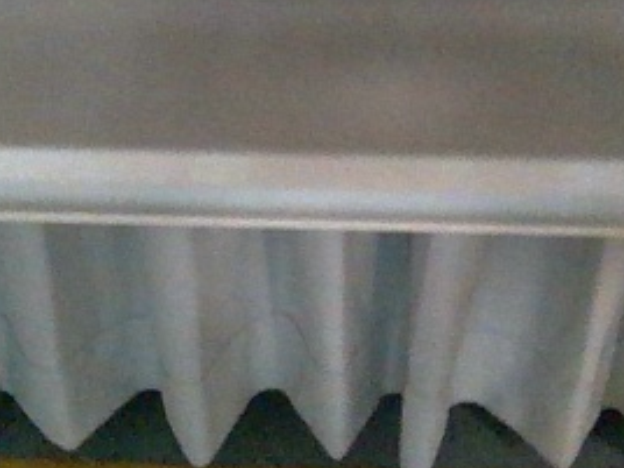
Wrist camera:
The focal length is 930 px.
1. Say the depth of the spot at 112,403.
~0.786 metres.
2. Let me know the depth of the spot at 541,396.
~0.803 metres.
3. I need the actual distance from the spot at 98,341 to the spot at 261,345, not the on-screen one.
~0.143 metres.
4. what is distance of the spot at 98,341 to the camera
~0.823 metres.
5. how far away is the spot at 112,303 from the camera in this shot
~0.833 metres.
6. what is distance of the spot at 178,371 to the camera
~0.804 metres.
